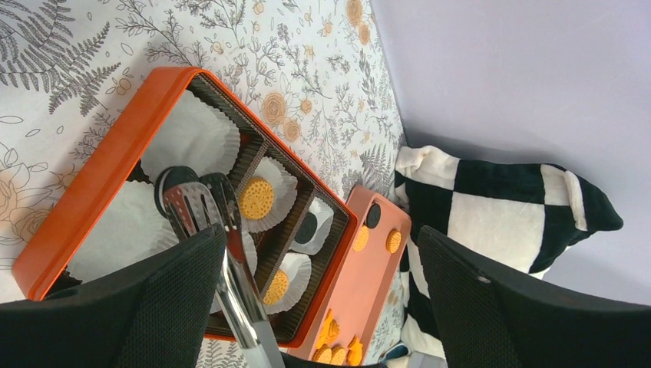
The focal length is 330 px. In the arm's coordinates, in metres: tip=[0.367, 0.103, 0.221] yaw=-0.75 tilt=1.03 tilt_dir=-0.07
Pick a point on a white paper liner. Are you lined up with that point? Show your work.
White paper liner: pixel (195, 142)
Spot straight below the gripper: (131, 166)
Offset right in the picture ~ 0.063 m
Offset up in the picture ~ 0.011 m
Picture right, in the arm's axes = (cos(yaw), sin(yaw)) = (cos(-0.75), sin(-0.75)) = (0.732, -0.682)
Picture up, in the arm's axes = (-sin(yaw), cos(yaw)) = (0.682, 0.732)
Move = offset right * picture right + offset up * picture up = 0.063 * (0.732, -0.682) + 0.011 * (0.682, 0.732) = (0.054, -0.035) m
Goal = tip + move = (0.367, 0.103) + (0.054, -0.035) = (0.421, 0.068) m
Length of the move = sqrt(0.054**2 + (-0.035)**2) = 0.064 m
Lined up (within 0.02 m)? 0.064 >= 0.02, so no
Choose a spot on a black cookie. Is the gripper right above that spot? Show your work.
Black cookie: pixel (371, 221)
Spot straight below the gripper: (131, 166)
Offset right in the picture ~ 0.359 m
Offset up in the picture ~ -0.163 m
Picture right, in the arm's axes = (cos(yaw), sin(yaw)) = (cos(-0.75), sin(-0.75)) = (0.732, -0.682)
Picture up, in the arm's axes = (-sin(yaw), cos(yaw)) = (0.682, 0.732)
Move = offset right * picture right + offset up * picture up = 0.359 * (0.732, -0.682) + (-0.163) * (0.682, 0.732) = (0.152, -0.364) m
Goal = tip + move = (0.367, 0.103) + (0.152, -0.364) = (0.519, -0.261) m
Length of the move = sqrt(0.152**2 + (-0.364)**2) = 0.394 m
Lined up (within 0.02 m)? 0.394 >= 0.02, so no
